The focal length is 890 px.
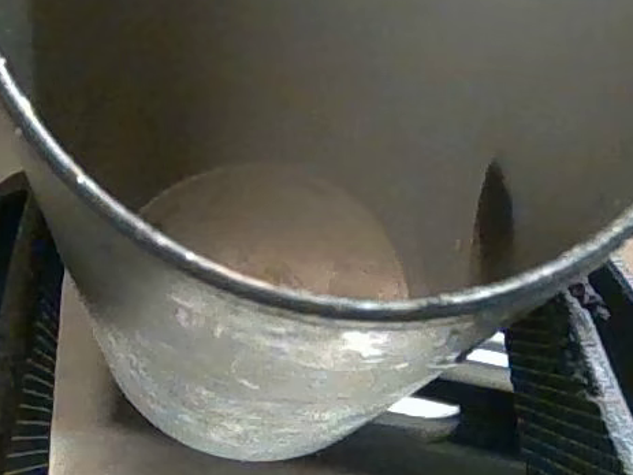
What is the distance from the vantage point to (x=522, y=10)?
10.6 cm

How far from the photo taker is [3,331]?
0.090 m

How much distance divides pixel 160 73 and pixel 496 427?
144 mm

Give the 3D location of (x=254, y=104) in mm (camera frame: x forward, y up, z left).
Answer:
(148, 22, 11)

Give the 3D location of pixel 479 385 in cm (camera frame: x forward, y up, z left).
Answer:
(23.5, -3.8, -4.1)

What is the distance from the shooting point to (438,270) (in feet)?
0.429

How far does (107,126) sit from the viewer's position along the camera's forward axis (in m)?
0.136

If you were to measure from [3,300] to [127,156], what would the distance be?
0.055m

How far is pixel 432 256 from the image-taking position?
13.2cm

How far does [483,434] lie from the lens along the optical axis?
0.236 m

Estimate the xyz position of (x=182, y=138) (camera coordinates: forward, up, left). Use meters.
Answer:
(0.151, 0.017, 0.024)

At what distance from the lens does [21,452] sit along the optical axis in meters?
0.085

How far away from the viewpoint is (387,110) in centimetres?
13.6

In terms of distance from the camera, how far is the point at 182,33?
13.2 cm
